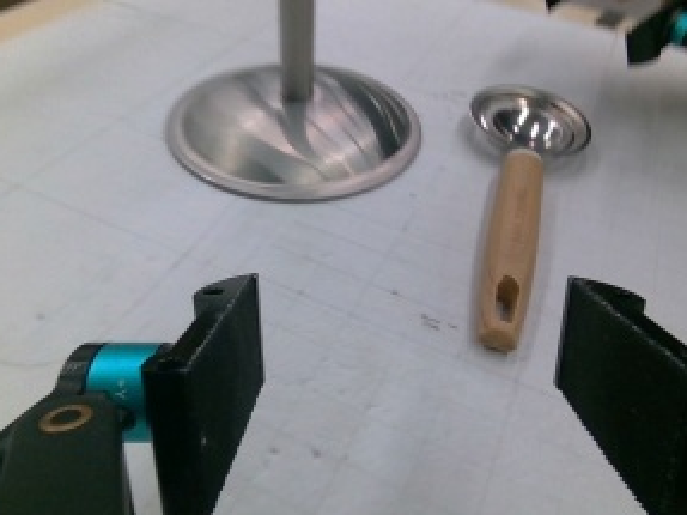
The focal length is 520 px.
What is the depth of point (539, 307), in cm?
23.3
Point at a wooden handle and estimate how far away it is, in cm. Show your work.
Pixel: (511, 245)
Edges: (487, 247), (535, 252)
Span in the image = √((535 − 487)² + (252 − 247)²) = 48 px
Actual span ≈ 2.1 cm
Depth = focal length × actual span / span in the image = 520 × 2.1 / 48 = 22.8 cm
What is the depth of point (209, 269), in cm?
23.1
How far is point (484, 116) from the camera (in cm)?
32.3
